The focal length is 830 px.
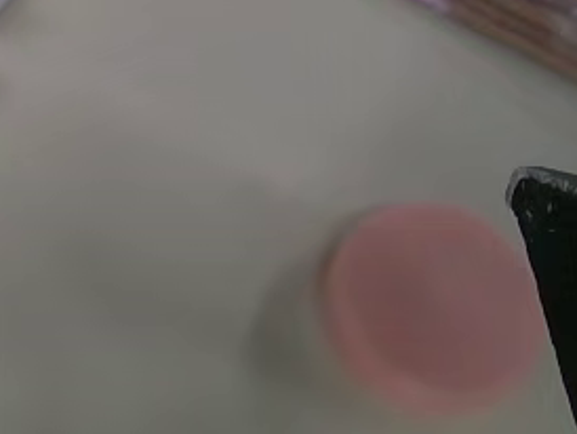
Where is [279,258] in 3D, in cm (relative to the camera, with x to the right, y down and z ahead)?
(-0.3, 1.1, 23.9)

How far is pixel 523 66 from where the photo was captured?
296 millimetres

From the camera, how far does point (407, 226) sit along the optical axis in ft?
0.782

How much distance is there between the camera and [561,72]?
29.6 cm

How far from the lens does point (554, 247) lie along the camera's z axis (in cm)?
9.9

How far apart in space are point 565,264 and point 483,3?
226 millimetres

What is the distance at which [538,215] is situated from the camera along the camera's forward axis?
10.3cm

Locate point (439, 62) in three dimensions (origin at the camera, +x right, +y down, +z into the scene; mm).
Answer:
(50, -53, 290)

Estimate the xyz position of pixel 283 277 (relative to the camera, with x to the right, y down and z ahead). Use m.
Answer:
(-0.002, 0.016, 0.236)

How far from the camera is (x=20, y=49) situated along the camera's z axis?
25.3 centimetres

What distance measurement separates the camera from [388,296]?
0.226 m

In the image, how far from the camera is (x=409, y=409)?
0.221m

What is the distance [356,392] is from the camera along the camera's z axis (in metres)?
0.222
